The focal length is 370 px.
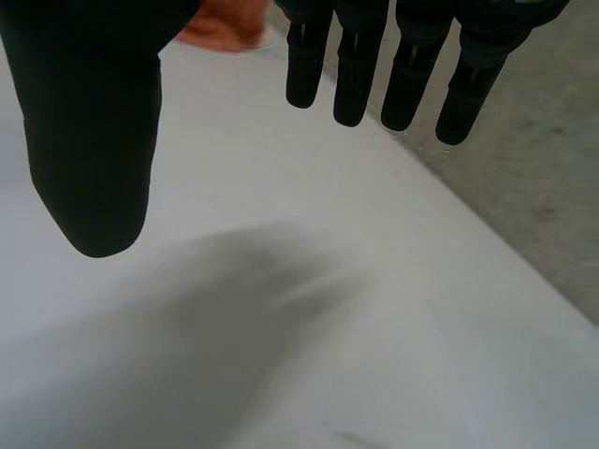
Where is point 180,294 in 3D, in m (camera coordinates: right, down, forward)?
(-0.063, 0.040, 0.200)

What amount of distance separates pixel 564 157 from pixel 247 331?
1.829ft

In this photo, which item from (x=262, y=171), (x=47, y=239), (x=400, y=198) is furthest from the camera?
(x=400, y=198)

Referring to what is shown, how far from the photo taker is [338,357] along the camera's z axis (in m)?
0.226

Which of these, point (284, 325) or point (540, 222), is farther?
point (540, 222)

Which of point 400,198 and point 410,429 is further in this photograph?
point 400,198

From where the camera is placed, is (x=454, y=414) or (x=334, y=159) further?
(x=334, y=159)

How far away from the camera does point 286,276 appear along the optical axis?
0.253 meters

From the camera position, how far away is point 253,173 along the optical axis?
320mm

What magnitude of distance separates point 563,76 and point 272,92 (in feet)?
1.362

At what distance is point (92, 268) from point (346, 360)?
6.08 inches

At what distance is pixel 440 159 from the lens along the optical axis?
25.42 inches

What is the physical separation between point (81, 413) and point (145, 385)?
2.5cm

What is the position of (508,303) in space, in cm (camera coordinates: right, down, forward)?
(24.4, 9.5, 42.1)

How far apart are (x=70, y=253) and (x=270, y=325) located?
11.3 cm

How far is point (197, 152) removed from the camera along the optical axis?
301 millimetres

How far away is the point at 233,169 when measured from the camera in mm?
309

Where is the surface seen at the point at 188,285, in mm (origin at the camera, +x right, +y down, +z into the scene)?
(-60, 36, 206)

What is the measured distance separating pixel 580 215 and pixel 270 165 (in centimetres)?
48.5

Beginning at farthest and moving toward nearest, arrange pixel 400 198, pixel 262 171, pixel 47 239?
pixel 400 198 → pixel 262 171 → pixel 47 239

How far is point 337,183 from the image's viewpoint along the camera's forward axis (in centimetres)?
39.5

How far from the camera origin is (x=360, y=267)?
30.7 centimetres

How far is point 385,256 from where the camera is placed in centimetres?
34.0
